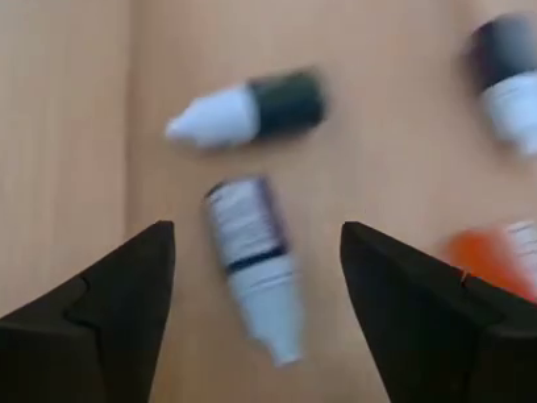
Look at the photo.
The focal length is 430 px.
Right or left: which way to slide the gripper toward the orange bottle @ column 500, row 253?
Right
